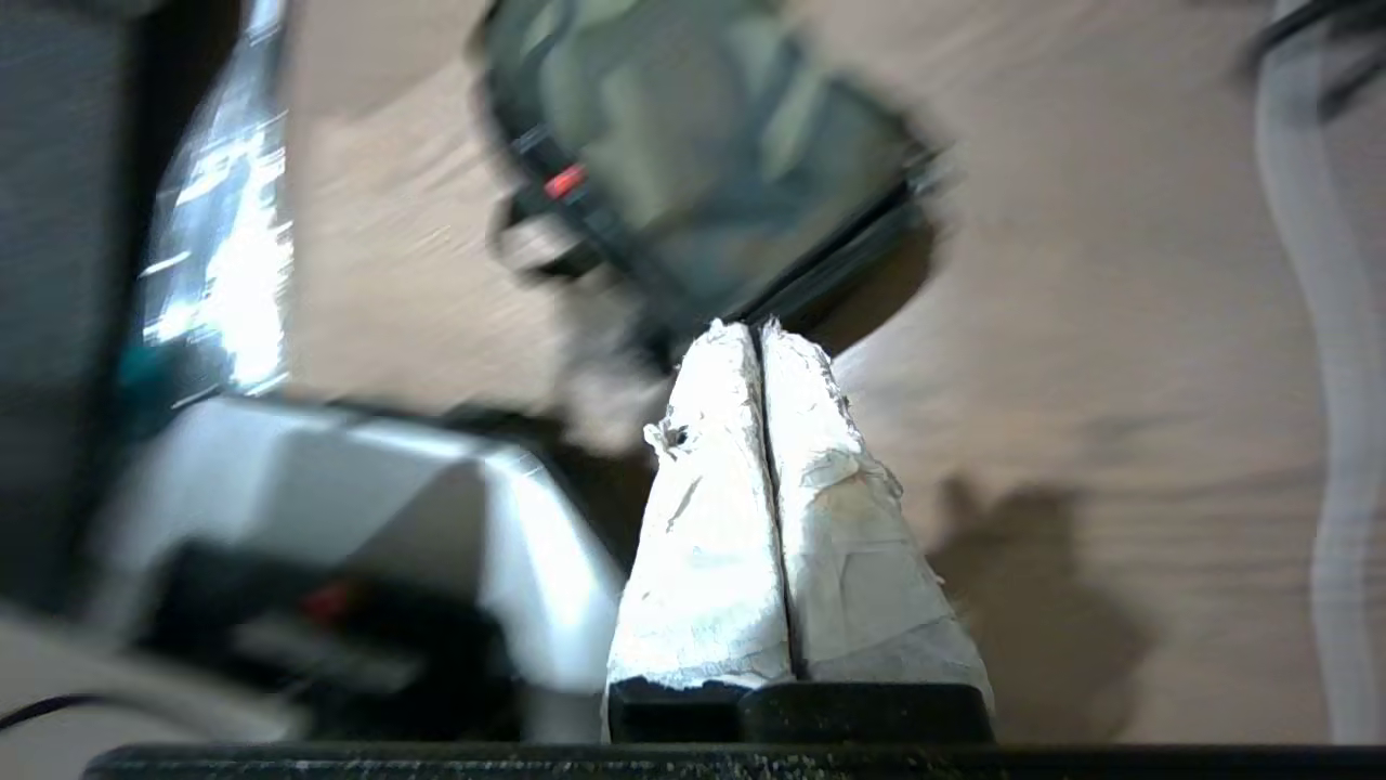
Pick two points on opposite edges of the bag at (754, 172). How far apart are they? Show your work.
Physical span ≈ 30.5 cm
Opposite edges: (521, 172), (927, 172)
Apparent span = 927 − 521 = 406 px
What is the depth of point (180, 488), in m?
0.50
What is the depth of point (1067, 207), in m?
0.58
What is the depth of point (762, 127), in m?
0.46
